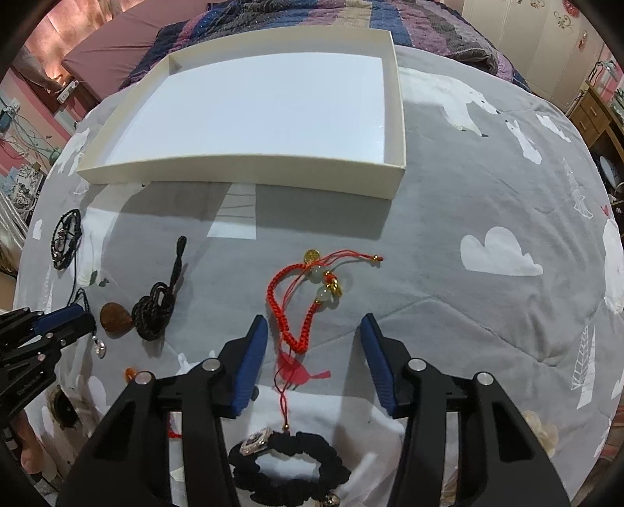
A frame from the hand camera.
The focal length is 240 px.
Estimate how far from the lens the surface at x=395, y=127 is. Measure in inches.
5.7 in
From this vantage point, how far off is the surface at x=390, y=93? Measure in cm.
17.0 cm
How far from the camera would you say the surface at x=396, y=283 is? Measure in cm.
13.2 cm
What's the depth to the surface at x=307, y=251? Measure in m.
0.141 m
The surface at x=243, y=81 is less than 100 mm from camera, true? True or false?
false
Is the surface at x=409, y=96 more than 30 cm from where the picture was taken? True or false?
false
